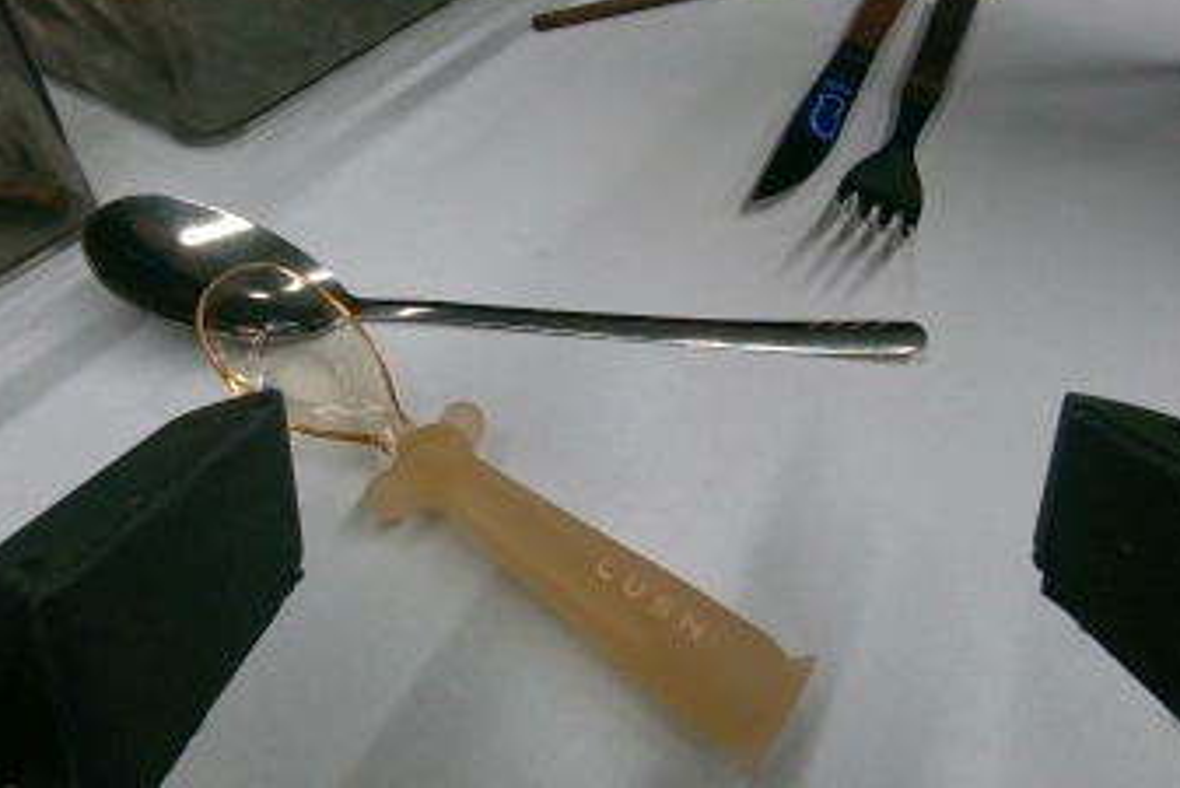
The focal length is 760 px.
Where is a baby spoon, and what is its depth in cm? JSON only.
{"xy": [705, 660], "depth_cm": 11.5}
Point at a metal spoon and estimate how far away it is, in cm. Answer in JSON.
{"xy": [162, 243], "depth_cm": 15.1}
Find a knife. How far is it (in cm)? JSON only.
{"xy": [817, 120], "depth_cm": 24.2}
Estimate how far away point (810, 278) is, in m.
0.199
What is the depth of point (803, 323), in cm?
18.7
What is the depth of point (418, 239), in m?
0.189
